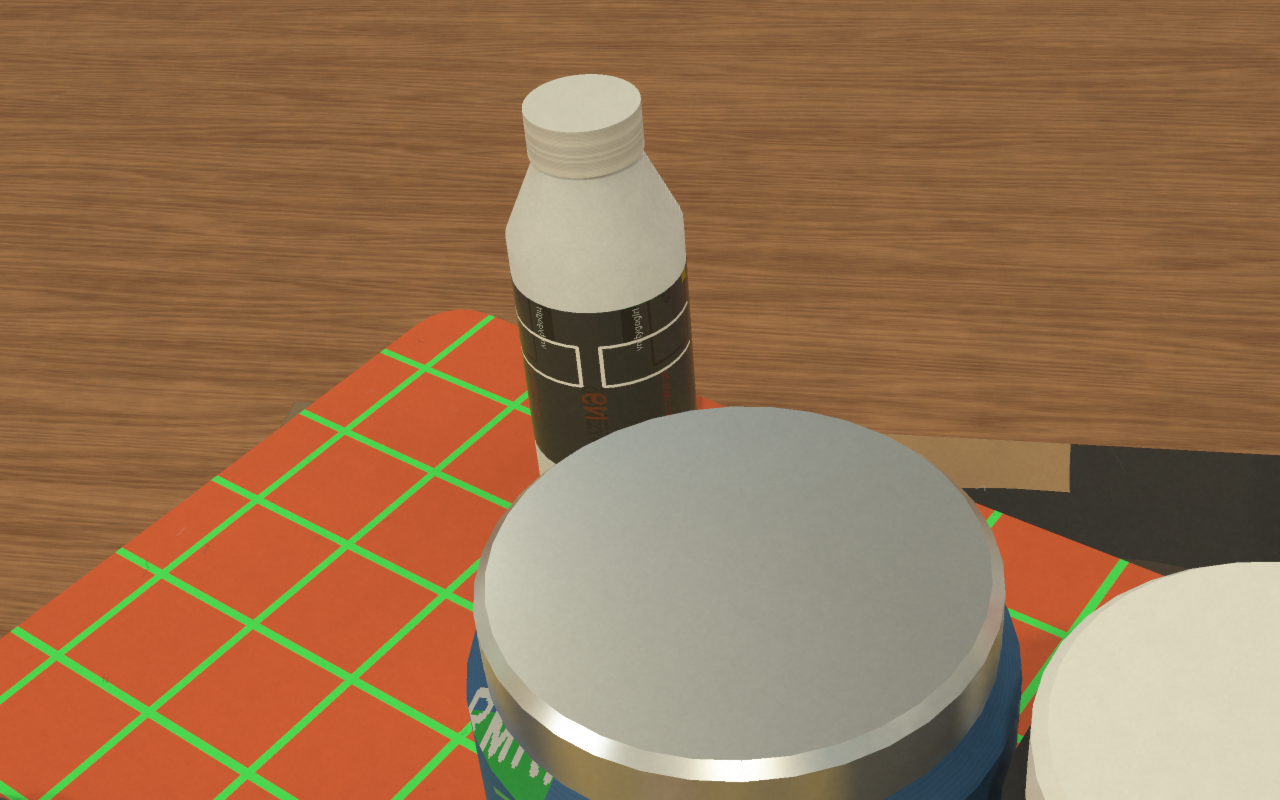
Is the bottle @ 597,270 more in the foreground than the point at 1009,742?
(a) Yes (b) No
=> b
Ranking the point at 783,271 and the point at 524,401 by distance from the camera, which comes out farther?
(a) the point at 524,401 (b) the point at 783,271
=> b
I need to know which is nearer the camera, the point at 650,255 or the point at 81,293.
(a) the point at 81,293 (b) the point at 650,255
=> b
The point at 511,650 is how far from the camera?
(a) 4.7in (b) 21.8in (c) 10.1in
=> c
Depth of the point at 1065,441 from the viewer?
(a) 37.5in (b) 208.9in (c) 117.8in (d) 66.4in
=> d
